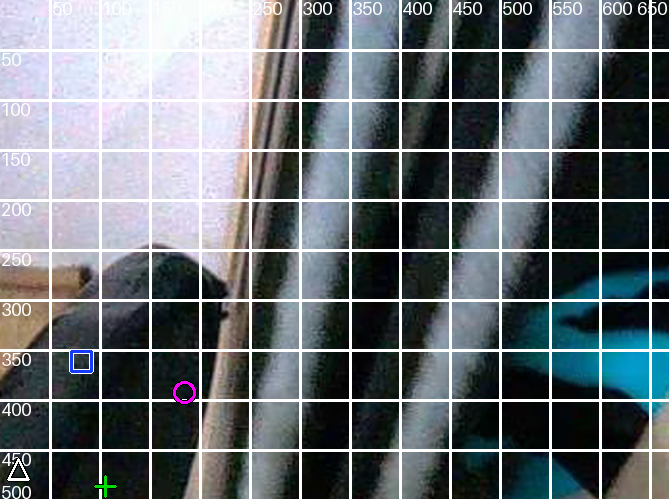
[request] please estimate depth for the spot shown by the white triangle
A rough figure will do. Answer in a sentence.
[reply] The estimated depth of the spot shown by the white triangle from the camera is 6 cm.
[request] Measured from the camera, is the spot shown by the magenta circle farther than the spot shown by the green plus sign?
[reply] Yes.
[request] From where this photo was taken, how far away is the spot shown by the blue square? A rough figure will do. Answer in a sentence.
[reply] Along the camera's viewing axis, the spot shown by the blue square is 7 cm out.
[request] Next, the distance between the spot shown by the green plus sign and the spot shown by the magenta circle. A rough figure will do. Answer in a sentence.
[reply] A string stretched from the spot shown by the green plus sign to the spot shown by the magenta circle would measure 2 cm.
